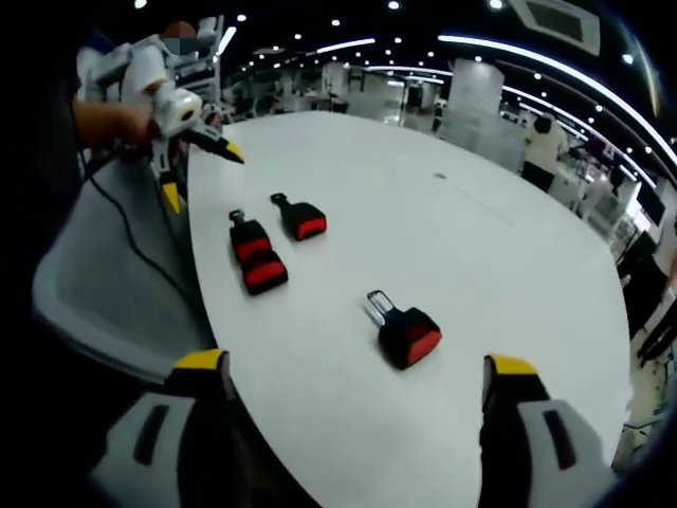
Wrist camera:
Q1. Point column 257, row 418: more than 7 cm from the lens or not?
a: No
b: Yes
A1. b: Yes

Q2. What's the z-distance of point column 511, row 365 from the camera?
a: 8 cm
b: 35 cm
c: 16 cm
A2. a: 8 cm

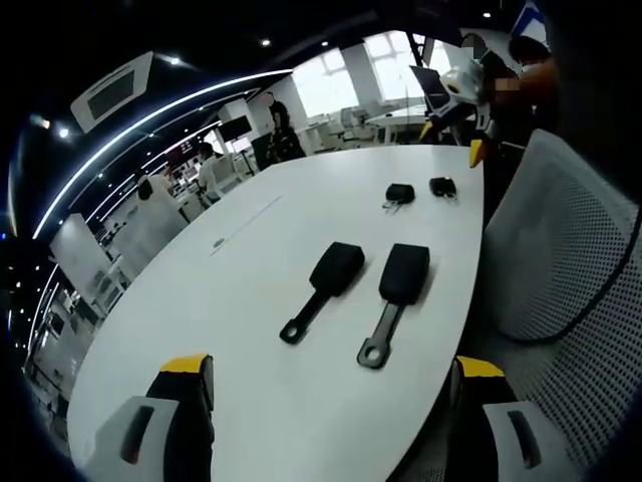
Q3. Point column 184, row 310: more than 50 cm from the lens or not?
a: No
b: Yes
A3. a: No

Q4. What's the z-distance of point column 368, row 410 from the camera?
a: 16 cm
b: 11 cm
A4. a: 16 cm

